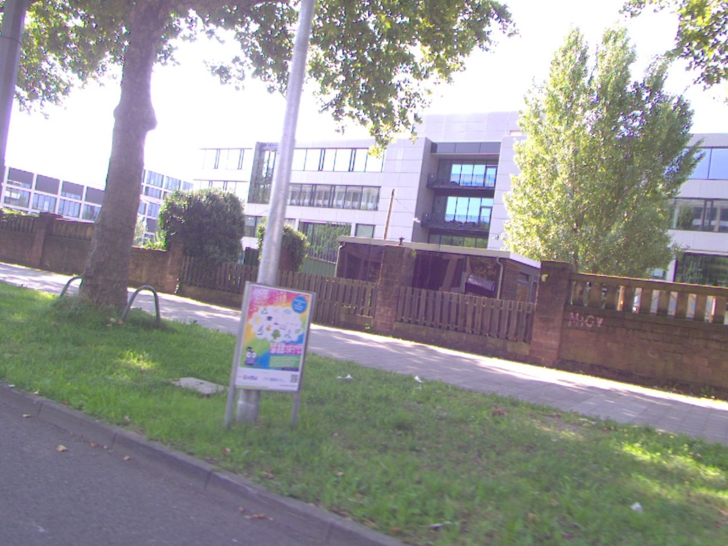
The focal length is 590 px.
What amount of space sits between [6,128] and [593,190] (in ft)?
67.4

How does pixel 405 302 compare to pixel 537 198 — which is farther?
pixel 537 198

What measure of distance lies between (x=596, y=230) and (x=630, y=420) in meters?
16.9

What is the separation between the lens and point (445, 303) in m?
16.1

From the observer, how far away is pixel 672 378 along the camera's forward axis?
12978 millimetres

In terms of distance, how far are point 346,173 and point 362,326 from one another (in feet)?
148

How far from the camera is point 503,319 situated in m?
15.2

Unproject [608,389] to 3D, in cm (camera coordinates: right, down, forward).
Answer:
(489, 224, 1158)

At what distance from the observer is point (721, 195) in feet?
139

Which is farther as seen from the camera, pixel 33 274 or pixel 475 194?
pixel 475 194

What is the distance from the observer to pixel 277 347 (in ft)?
17.2

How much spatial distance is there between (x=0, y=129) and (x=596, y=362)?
14.5 metres

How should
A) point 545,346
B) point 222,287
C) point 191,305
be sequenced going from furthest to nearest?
point 222,287, point 191,305, point 545,346

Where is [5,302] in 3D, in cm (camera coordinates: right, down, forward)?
(-696, 56, 1177)

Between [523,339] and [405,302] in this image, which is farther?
[405,302]

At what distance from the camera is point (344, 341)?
14.0 metres

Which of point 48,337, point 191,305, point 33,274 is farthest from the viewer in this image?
point 33,274

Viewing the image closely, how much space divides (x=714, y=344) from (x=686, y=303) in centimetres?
104

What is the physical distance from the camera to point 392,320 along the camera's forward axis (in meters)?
17.0

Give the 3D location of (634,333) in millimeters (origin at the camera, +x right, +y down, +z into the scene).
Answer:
(6319, 1374, 13529)

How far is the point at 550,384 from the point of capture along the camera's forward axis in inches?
437

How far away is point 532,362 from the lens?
14599 millimetres

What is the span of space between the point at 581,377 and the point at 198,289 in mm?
13814
